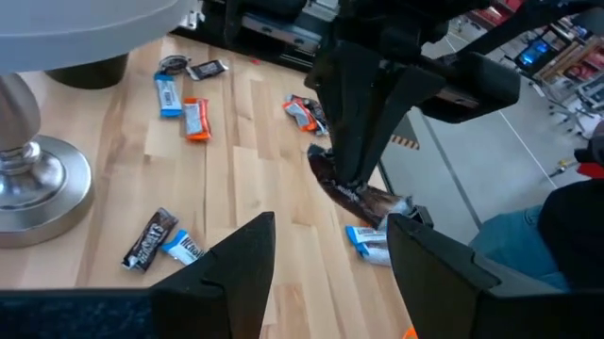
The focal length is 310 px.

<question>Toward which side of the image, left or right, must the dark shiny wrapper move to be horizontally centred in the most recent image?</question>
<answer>right</answer>
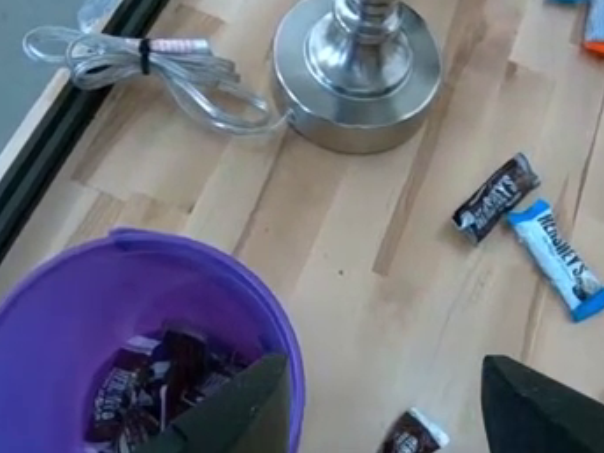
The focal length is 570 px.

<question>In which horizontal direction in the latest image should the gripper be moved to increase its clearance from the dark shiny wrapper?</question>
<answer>left</answer>
